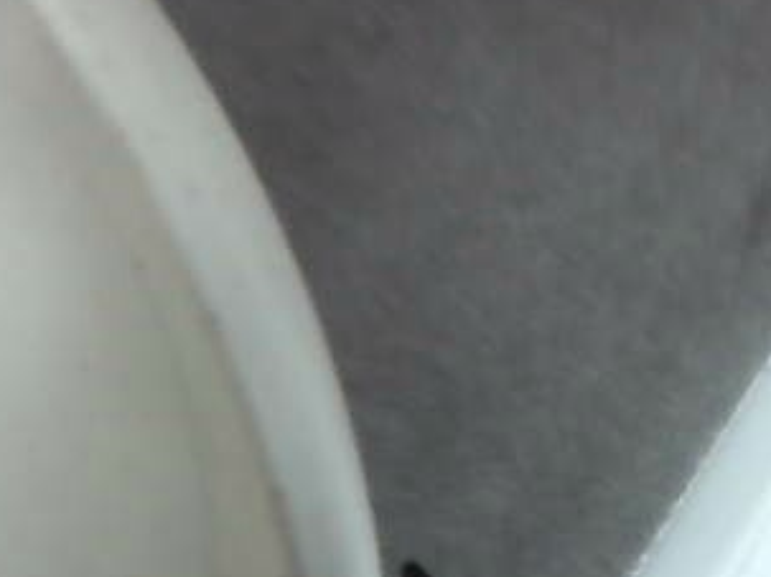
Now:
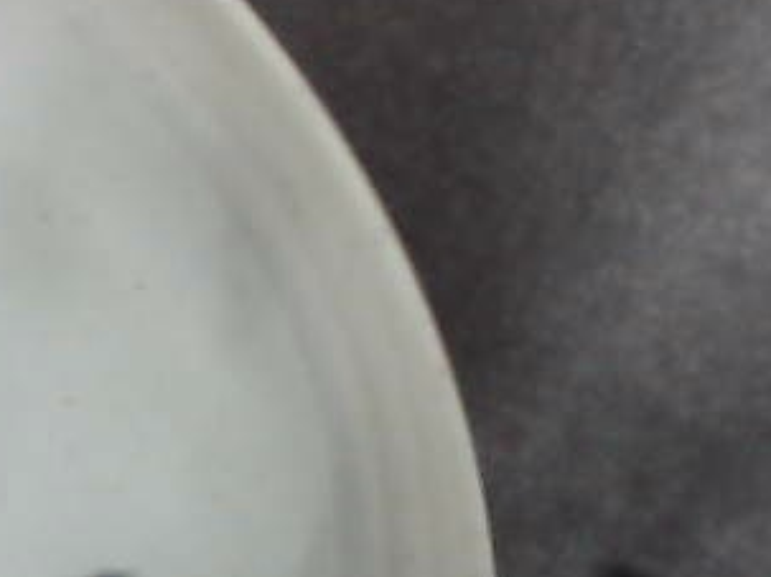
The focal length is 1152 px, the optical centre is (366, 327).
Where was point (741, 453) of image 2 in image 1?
[704, 313]
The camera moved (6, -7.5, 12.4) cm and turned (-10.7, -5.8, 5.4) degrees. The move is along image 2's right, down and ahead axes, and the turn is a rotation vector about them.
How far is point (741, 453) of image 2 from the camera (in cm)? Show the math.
Match in image 1: (704, 313)
Lens distortion: small
Corrected for the turn = (704, 313) rotated by (10.7, 5.8, -5.4) degrees = (831, 51)
Disparity in y = 51 - 453 = -402 px
Pixels from centre = 51 - 327 = -276 px
Depth = (focal length · move down - pixels from centre · move ahead) / disparity = (1152 · (-7.5) - (-276) · 12.4) / (-402) = (-8640 - (-3422.4)) / (-402) = -5217.6 / (-402) = 13.0 cm
